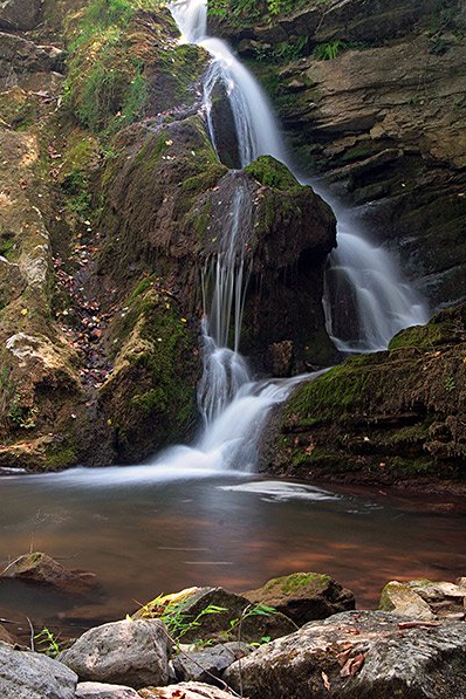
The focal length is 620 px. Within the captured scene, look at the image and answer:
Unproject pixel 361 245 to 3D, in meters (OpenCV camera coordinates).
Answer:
(3.02, -2.45, 14.53)

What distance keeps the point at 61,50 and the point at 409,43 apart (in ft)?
30.1

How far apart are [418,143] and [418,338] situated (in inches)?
316

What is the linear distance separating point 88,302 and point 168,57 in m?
7.74

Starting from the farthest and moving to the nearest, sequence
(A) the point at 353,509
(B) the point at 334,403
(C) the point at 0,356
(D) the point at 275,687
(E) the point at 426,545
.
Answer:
(C) the point at 0,356, (B) the point at 334,403, (A) the point at 353,509, (E) the point at 426,545, (D) the point at 275,687

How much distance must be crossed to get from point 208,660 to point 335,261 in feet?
37.7

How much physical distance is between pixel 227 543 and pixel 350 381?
11.8 feet

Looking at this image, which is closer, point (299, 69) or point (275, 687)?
point (275, 687)

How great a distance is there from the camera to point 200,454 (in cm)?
891

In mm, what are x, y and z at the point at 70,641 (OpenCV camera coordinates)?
(-756, 1359, 2898)

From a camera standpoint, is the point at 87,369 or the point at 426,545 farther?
the point at 87,369

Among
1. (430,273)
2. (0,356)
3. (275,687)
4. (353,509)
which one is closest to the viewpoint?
(275,687)

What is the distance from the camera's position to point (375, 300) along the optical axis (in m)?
13.1

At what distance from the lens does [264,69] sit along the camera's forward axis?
16951 millimetres

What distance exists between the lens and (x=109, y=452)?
8846 millimetres

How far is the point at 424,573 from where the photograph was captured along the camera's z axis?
4.36 meters

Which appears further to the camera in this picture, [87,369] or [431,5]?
[431,5]

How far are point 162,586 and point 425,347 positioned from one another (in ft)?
17.9

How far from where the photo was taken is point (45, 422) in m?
8.95

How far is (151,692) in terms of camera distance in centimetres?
198

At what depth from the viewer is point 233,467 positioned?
334 inches

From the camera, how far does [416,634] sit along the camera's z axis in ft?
6.63

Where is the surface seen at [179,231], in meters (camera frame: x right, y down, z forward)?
(-0.94, -2.09, 10.91)
